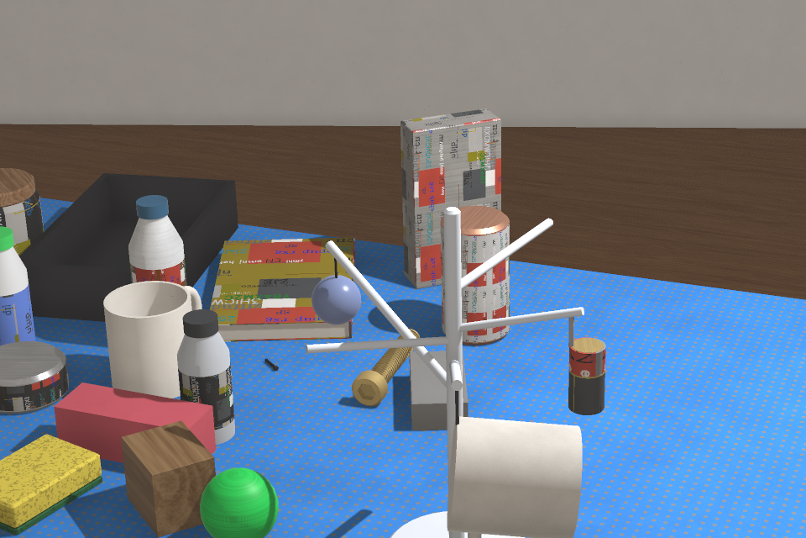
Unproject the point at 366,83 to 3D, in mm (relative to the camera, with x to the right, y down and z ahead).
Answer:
(-95, -480, 4489)

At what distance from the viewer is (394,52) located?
4448mm

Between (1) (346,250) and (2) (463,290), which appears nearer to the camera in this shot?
(2) (463,290)

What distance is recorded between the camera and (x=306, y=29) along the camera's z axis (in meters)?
4.442

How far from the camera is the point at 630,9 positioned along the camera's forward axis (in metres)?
4.348

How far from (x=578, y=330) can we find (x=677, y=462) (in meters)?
0.262

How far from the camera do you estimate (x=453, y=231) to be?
1.218 m

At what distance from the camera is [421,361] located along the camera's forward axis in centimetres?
158.9

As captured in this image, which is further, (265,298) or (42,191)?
(42,191)

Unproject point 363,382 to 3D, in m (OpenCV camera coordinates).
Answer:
(-0.036, 0.103, 1.561)

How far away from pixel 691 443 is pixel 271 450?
364 millimetres

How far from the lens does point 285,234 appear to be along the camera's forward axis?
193.7 centimetres

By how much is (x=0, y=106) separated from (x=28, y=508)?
335.9 centimetres

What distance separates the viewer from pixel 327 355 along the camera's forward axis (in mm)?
1666

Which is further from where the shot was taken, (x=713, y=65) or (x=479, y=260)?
(x=713, y=65)

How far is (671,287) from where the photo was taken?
1.787 m

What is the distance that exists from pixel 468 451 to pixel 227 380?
0.383 metres
